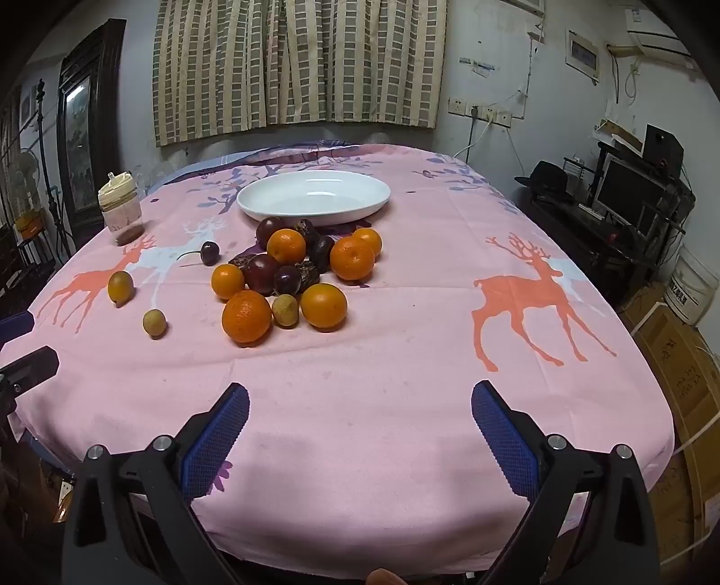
**Distance of the spot at (419,172) from the lens (metres)?**
0.665

**Quick one: depth of the spot at (150,334) (metres)?**
0.206

**Estimate depth: the spot at (581,194). Measure in metres.**
1.078

**Depth comparison between the spot at (249,370) and the spot at (468,237): which is farther?**
spot at (468,237)

**Where along the depth axis is the spot at (209,219), counting from the camera (metres)?**
0.417

**Tell me the distance between the spot at (209,219) and the spot at (581,194). Measure in metres.**
1.689

**the camera and the spot at (148,356) more than 0.1 m apart?**
yep

**How much distance lies between the spot at (468,237) and the spot at (150,334), point to point (metres)?**
0.408

